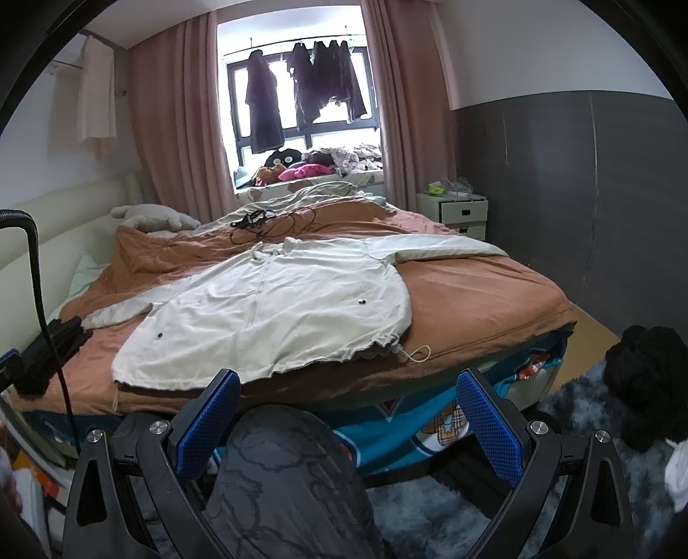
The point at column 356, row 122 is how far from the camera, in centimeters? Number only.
248.5
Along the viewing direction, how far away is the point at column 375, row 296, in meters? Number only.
0.552
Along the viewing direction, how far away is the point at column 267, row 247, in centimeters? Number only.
100.4
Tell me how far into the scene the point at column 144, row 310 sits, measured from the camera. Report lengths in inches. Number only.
24.5
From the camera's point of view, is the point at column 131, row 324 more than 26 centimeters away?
yep
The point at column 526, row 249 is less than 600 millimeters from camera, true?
nope
